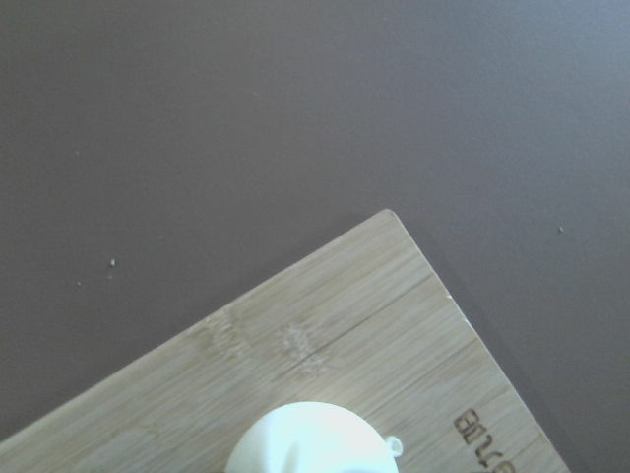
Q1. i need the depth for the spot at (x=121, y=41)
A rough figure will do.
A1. Close to 8in.

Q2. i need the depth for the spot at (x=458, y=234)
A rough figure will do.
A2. Close to 8in.

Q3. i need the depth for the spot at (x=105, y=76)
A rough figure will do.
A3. Close to 8in.

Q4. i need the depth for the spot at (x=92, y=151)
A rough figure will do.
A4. Close to 8in.

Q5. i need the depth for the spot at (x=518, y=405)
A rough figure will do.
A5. Close to 7in.

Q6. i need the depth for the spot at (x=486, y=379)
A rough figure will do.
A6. Close to 7in.

